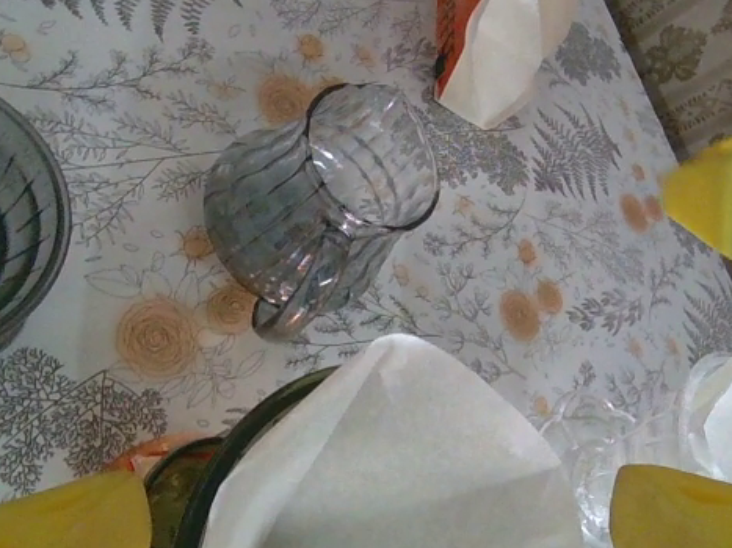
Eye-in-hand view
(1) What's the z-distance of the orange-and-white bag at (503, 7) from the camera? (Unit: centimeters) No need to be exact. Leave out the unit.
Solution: 42
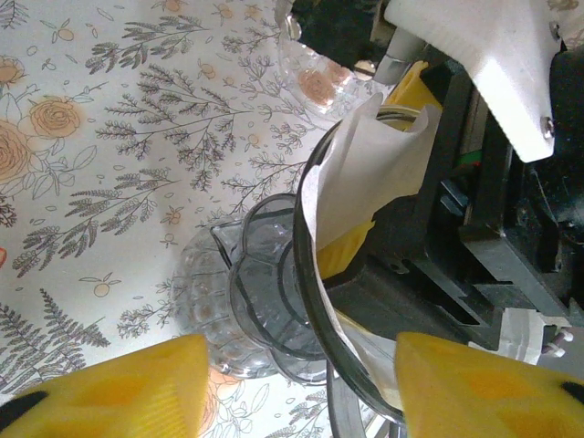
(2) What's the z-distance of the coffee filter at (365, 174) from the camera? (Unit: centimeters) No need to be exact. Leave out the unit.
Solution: 11
